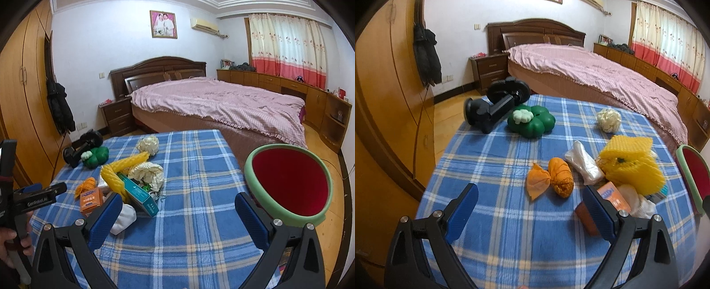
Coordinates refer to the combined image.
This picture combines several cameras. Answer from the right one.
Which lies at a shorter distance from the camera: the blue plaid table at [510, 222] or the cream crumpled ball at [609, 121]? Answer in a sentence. Of the blue plaid table at [510, 222] and the cream crumpled ball at [609, 121], the one in front from the camera's view is the blue plaid table.
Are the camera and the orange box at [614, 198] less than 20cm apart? Yes.
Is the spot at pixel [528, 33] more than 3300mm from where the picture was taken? No.
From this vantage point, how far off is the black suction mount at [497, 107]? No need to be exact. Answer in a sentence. The range from the camera to the black suction mount at [497, 107] is 26cm.
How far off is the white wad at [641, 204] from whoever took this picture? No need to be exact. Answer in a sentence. From where the picture was taken, the white wad at [641, 204] is about 12cm away.
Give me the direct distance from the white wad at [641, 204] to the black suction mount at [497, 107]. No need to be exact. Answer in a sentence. The white wad at [641, 204] and the black suction mount at [497, 107] are 29cm apart.
